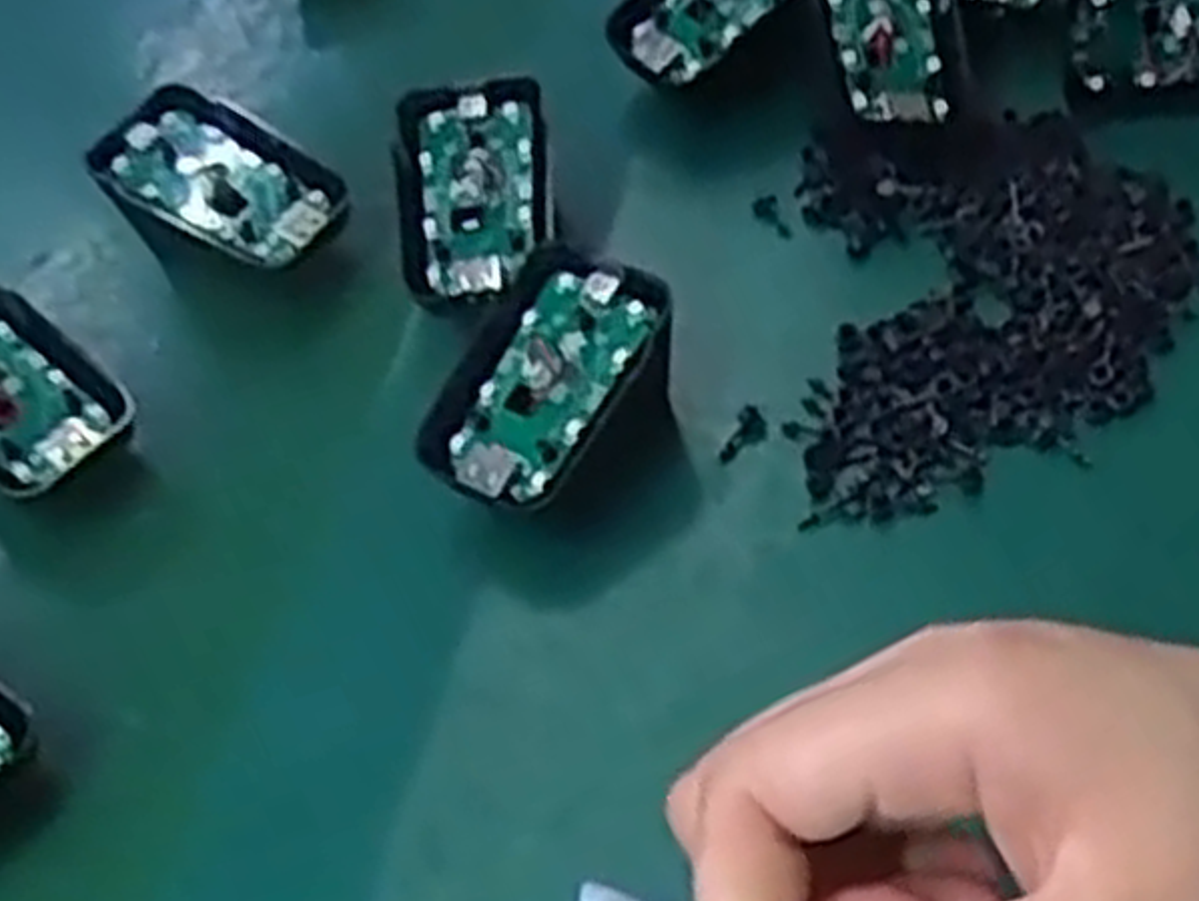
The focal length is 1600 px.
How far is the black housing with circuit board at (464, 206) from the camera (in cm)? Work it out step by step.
Edges: (472, 85), (472, 305)
True size ≈ 6.1 cm
Size in the image = 305 − 85 = 220 px
Distance from the camera = focal length × true size / size in the image = 1600 × 6.1 / 220 = 44.4 cm
